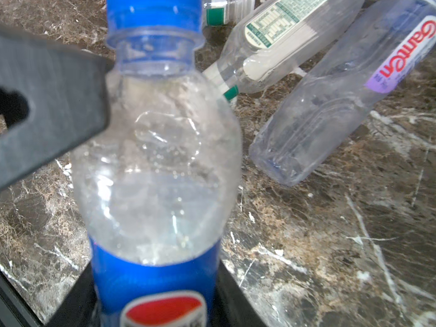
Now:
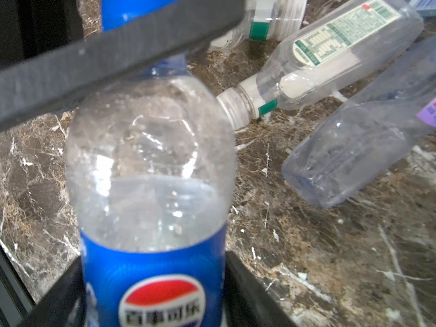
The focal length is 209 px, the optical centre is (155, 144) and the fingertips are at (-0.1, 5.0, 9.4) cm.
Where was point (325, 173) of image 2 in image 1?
[285, 153]
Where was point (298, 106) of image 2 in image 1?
[261, 88]
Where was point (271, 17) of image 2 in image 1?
[226, 1]
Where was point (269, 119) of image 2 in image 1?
[236, 104]
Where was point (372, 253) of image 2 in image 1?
[341, 222]
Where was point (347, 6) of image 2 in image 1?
out of view
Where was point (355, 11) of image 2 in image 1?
out of view
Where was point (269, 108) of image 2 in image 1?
[233, 94]
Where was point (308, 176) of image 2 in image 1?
[270, 158]
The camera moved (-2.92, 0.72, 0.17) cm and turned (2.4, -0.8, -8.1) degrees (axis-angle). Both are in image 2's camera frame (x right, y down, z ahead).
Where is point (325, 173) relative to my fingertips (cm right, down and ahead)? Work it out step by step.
Match in image 1: (285, 153)
Lens distortion: small
Without the rotation = (285, 153) rotated by (-2.4, 0.8, 8.1) degrees = (286, 181)
Disparity in x = 286 - 325 = -39 px
Pixels from centre = 286 - 155 = 131 px
Depth = (focal length * move right - pixels from centre * move ahead) / disparity = (209 * (-2.92) - 131 * 0.17) / (-39) = (-610.28 - 22.27) / (-39) = -632.55 / (-39) = 16.2 cm
Right of the camera = (x - centre x) * depth / focal length = (325 - 155) * 16.2 / 209 = 13.2 cm
Down from the camera = (y - centre y) * depth / focal length = (173 - 144) * 16.2 / 209 = 2.2 cm
Offset = (right, down, depth) - fingertips = (13.2, 2.2, 16.2) - (-0.1, 5.0, 9.4) = (13.3, -2.8, 6.8) cm
If I closed now, would that point be between the fingertips? no
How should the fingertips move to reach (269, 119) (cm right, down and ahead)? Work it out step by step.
Match in image 1: (236, 104)
Lens distortion: small
Without the rotation = (236, 104) rotated by (-2.4, 0.8, 8.1) degrees = (243, 125)
Disparity in x = 243 - 269 = -26 px
Pixels from centre = 243 - 155 = 88 px
Depth = (focal length * move right - pixels from centre * move ahead) / disparity = (209 * (-2.92) - 88 * 0.17) / (-26) = (-610.28 - 14.96) / (-26) = -625.24 / (-26) = 24.0 cm
Right of the camera ≈ 13.1 cm
Down from the camera ≈ -2.7 cm
Offset = (right, down, depth) - fingertips = (13.1, -2.7, 24.0) - (-0.1, 5.0, 9.4) = (13.2, -7.7, 14.6) cm
If I closed now, would that point be between the fingertips? no
